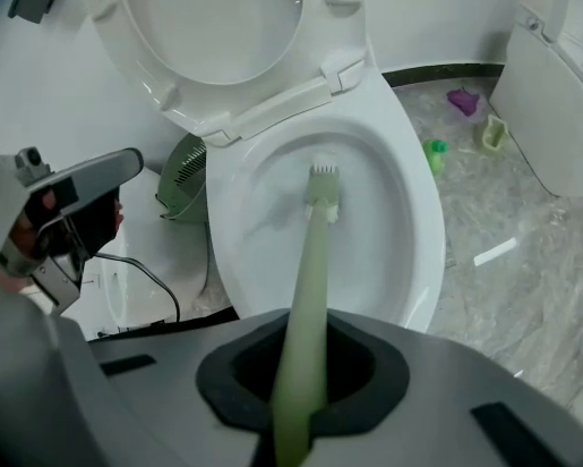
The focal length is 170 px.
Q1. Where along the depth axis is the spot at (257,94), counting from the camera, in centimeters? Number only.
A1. 23.3

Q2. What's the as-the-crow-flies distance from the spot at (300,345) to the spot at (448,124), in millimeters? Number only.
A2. 903

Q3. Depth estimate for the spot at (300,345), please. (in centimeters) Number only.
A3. 7.9

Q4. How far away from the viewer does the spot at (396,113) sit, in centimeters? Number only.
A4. 19.5

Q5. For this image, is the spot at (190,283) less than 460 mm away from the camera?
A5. no

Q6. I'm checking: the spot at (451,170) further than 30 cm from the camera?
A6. yes

